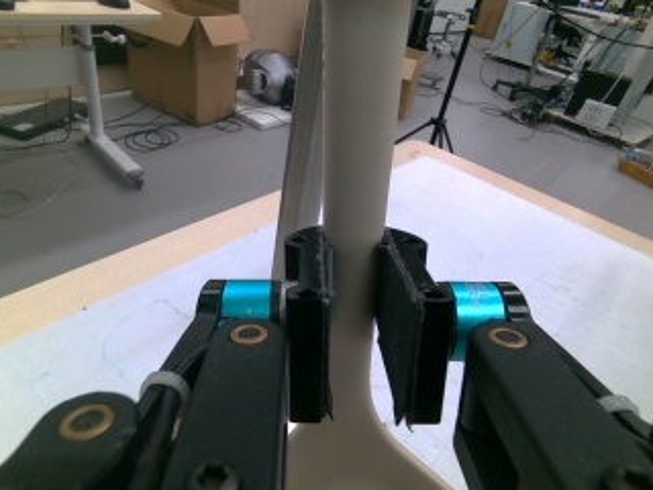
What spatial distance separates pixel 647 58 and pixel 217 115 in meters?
2.96

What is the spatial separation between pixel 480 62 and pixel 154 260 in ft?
15.72

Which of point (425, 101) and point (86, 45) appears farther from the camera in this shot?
point (425, 101)

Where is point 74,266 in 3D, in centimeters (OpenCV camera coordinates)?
(-76.3, 6.5, 130.3)

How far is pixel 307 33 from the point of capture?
157 millimetres

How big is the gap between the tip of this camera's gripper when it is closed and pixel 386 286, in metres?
0.02

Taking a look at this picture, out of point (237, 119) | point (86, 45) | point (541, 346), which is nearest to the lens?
point (541, 346)

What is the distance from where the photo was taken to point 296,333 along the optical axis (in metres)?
0.08

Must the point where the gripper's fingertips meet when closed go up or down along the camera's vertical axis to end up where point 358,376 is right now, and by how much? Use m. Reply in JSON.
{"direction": "down", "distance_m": 0.024}

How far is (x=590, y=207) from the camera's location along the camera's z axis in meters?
2.25

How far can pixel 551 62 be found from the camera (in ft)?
13.05

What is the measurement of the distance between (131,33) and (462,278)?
230.4cm

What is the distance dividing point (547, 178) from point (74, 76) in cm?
234.3

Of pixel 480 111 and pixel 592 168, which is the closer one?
pixel 592 168

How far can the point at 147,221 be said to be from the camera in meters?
1.55

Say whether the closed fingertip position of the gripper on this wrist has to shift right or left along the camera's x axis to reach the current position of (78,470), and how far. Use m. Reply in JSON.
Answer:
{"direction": "left", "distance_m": 0.033}

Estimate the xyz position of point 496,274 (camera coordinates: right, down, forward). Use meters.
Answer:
(0.195, 0.034, 0.517)

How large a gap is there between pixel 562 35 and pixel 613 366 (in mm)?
4333

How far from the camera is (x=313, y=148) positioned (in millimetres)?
179

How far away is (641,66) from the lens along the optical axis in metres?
3.11

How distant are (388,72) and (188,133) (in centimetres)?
225.3

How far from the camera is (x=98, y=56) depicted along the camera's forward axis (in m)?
2.24

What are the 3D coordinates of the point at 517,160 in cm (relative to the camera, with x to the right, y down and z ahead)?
(110.1, -49.1, 260.5)

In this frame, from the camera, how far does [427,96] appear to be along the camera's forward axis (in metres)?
3.36

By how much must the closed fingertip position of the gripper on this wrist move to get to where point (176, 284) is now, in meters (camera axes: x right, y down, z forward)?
(-0.147, 0.030, 0.299)

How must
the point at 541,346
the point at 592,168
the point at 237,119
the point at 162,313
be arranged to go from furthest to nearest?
the point at 592,168, the point at 237,119, the point at 162,313, the point at 541,346

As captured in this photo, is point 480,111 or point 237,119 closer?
point 237,119
